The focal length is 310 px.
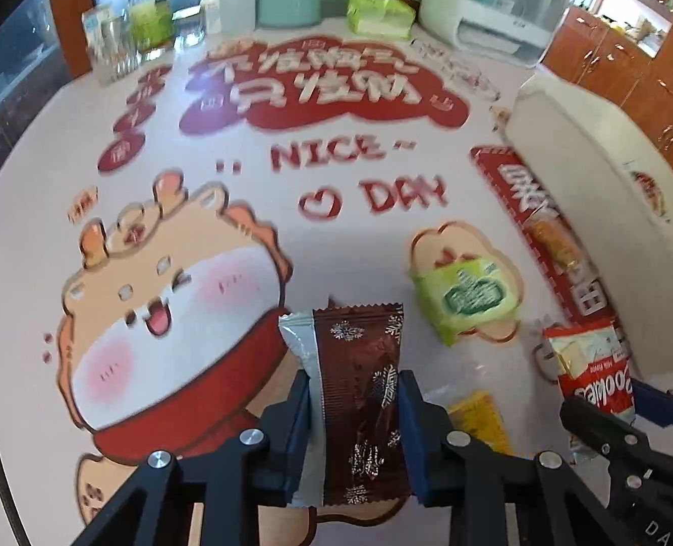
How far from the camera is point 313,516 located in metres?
0.12

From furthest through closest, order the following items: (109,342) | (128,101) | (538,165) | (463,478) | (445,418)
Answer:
(128,101) → (538,165) → (109,342) → (445,418) → (463,478)

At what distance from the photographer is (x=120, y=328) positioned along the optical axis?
152 millimetres

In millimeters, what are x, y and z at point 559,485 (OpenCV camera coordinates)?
(53, 49, 46)

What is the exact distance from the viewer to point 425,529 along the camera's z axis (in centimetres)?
11.2

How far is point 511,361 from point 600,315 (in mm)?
111

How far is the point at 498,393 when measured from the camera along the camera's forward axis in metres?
0.15

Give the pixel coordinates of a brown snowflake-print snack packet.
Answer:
[362,363]

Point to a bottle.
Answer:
[149,15]

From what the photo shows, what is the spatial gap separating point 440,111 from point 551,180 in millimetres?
135

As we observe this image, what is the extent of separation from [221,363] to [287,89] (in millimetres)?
276

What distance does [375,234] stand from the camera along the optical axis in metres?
0.20

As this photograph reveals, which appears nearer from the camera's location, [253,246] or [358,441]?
[358,441]

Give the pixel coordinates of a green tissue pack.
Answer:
[380, 12]

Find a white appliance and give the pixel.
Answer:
(503,15)

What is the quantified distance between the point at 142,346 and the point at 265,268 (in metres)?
0.09

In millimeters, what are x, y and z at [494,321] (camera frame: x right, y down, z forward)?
(98, 28, 172)

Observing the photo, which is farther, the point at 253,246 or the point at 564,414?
the point at 253,246

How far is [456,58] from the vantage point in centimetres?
39.8

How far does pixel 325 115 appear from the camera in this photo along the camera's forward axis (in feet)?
0.85

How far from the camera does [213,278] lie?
0.17 metres
